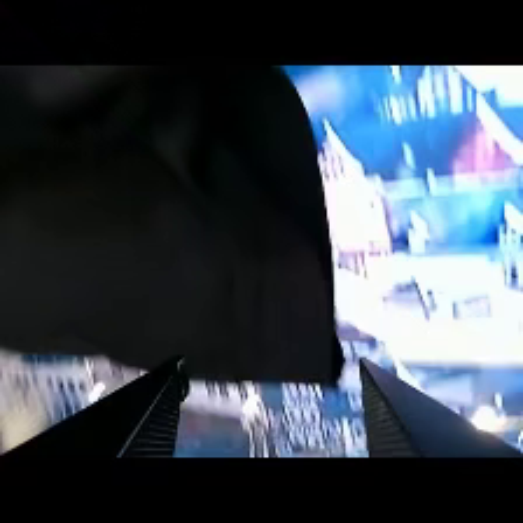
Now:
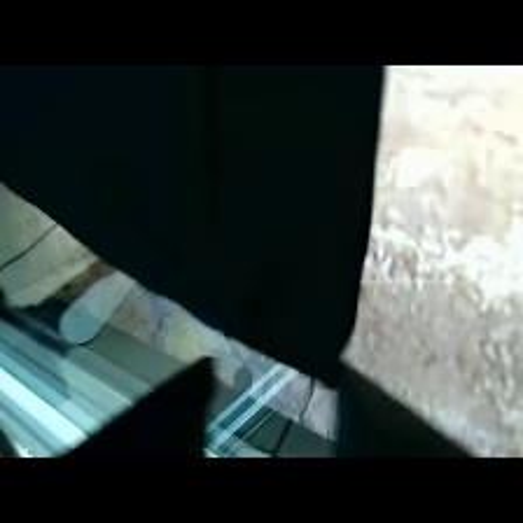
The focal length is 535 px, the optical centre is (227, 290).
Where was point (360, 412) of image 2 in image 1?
on the gripper
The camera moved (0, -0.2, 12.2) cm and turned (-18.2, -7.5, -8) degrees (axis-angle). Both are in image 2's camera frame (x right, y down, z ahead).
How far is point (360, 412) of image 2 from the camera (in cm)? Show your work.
In image 1: it moves with the camera, so can't triangulate
Estimated depth ≈ 12.6 cm
